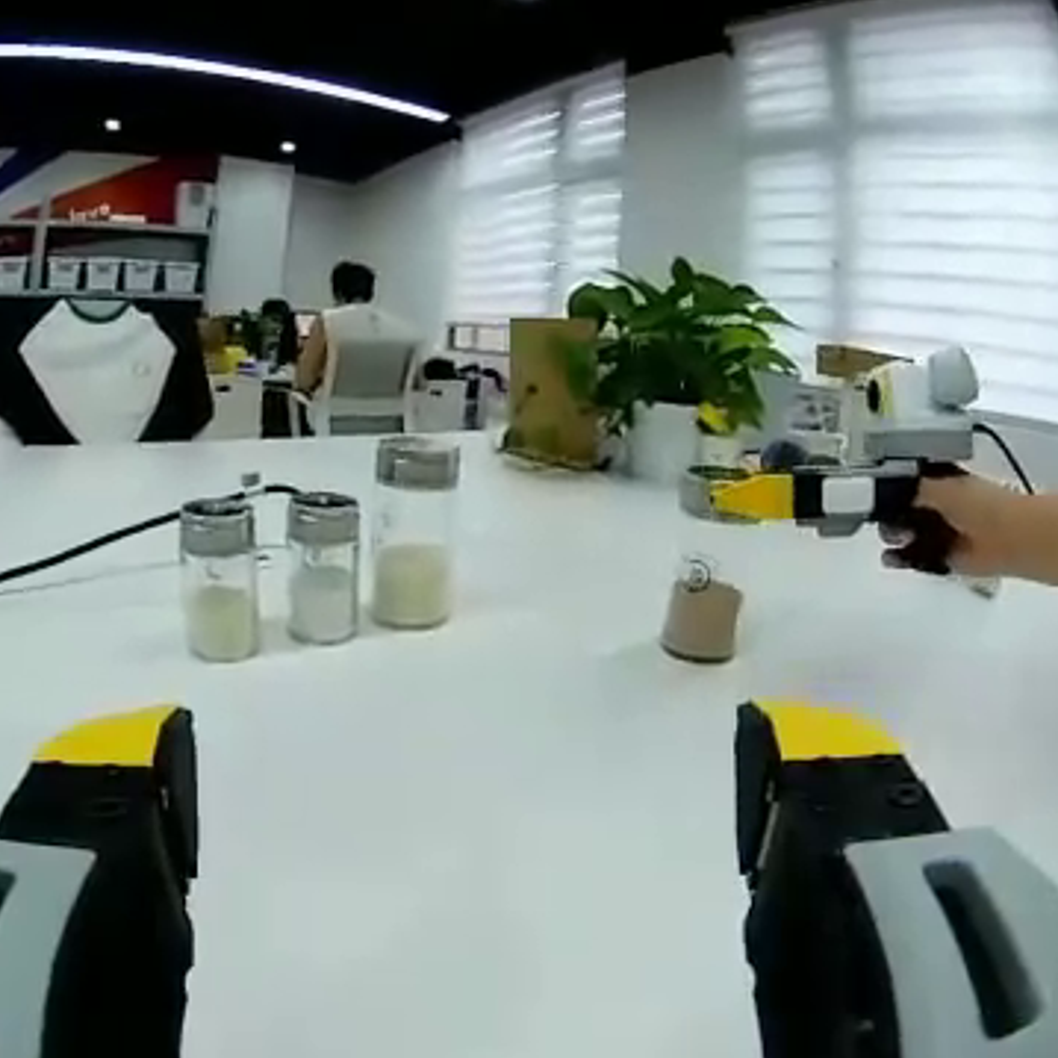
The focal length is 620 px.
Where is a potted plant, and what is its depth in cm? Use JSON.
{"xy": [682, 346], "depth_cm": 88.1}
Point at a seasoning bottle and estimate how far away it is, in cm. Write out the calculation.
Pixel: (414, 514)
Opposite edges: (413, 626), (417, 438)
Span in the image = sqrt((417 - 413)^2 + (626 - 438)^2) = 188 px
Physical span ≈ 12.6 cm
Depth = focal length * physical span / span in the image = 620 * 12.6 / 188 = 41.6 cm
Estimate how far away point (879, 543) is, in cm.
65.9
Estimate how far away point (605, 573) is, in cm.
53.6
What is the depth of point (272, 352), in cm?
315.9
